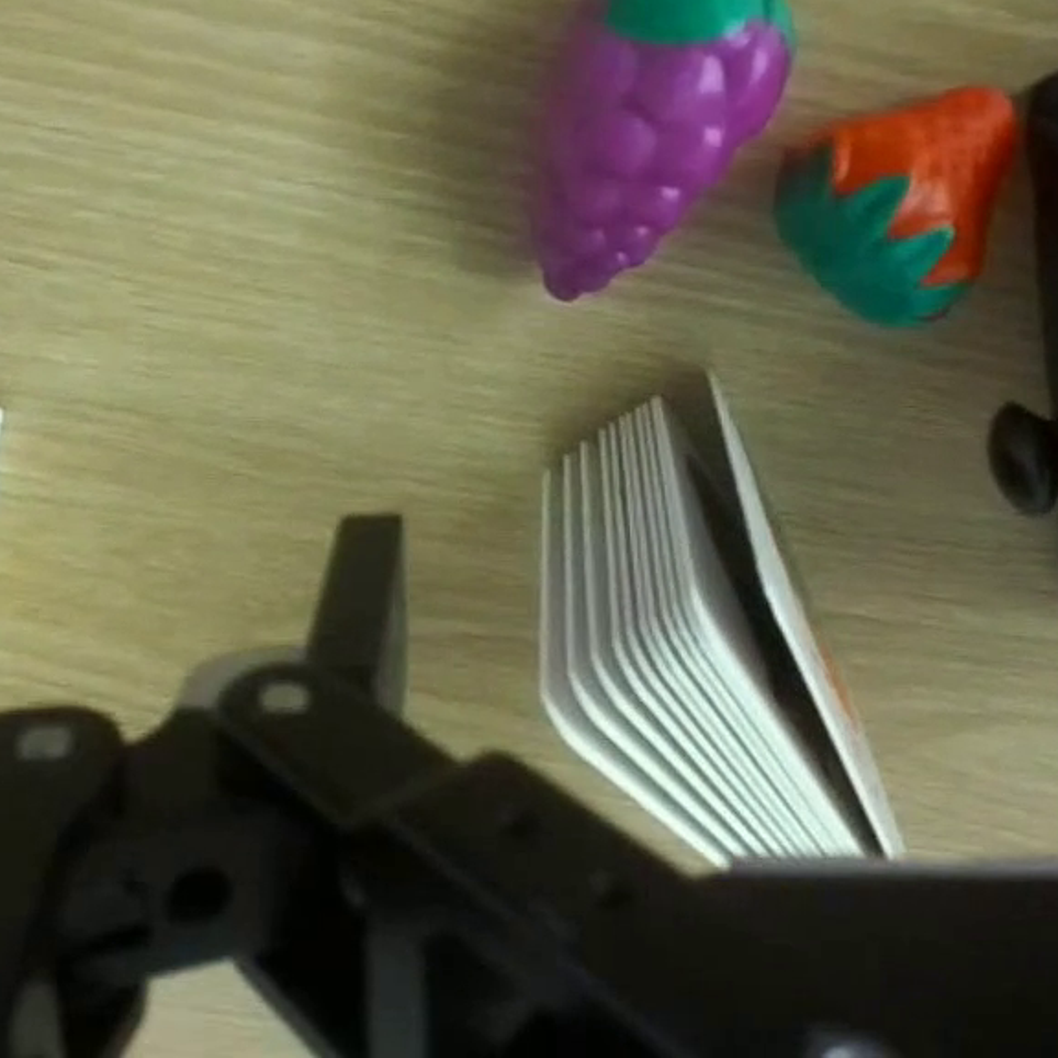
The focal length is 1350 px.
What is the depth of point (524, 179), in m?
0.293
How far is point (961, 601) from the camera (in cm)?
33.4
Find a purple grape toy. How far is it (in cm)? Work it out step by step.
Location: (669, 72)
Edge pixels: (569, 24), (728, 161)
Apparent span = √((728 - 569)² + (161 - 24)²) = 210 px
Actual span ≈ 3.9 cm
Distance from the camera = focal length · actual span / apparent span = 1350 · 3.9 / 210 = 25.1 cm
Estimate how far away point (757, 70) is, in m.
0.241
